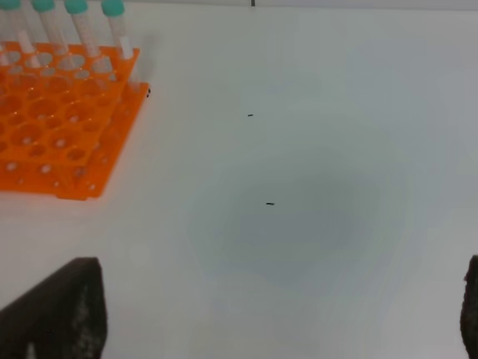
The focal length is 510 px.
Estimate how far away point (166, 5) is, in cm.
68.5
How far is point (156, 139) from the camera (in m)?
0.52
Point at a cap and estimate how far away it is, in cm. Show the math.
Position in the image: (43, 2)
Opposite edges: (33, 5), (54, 0)
Size in the image = √((54 - 33)² + (5 - 0)²) = 22 px
Actual size ≈ 2.0 cm
Distance from the camera = focal length × actual size / size in the image = 510 × 2.0 / 22 = 46.4 cm
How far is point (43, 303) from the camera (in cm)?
9.4
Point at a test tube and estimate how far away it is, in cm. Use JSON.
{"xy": [112, 6], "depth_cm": 47.9}
